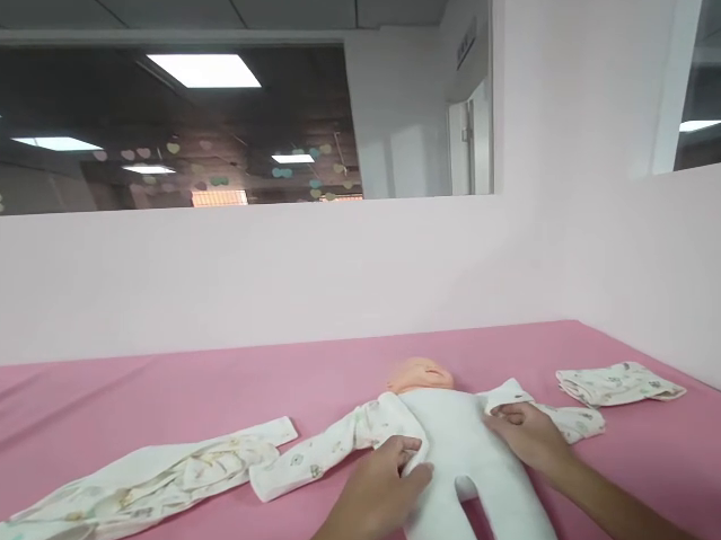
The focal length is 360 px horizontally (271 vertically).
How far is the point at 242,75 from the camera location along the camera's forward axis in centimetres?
261.0

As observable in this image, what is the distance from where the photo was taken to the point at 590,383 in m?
0.548

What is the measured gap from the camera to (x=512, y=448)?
349 mm

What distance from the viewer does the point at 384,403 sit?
47.5cm

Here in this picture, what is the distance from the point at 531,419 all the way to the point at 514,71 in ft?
3.141

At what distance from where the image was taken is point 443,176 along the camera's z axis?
84.57 inches

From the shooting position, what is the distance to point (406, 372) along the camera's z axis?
56.4cm

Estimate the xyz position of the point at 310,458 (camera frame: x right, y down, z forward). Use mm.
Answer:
(-64, 323, 443)

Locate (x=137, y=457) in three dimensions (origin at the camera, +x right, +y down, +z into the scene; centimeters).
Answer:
(-29.7, 33.6, 49.2)

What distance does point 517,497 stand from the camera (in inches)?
11.89

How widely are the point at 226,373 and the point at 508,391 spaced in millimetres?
682

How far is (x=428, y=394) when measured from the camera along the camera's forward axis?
1.642 ft

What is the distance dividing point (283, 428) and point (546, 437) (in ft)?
1.345

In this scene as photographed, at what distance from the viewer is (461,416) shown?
0.423 m

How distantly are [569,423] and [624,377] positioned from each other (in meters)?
0.209

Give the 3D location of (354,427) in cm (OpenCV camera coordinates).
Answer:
(-0.8, 28.7, 46.9)
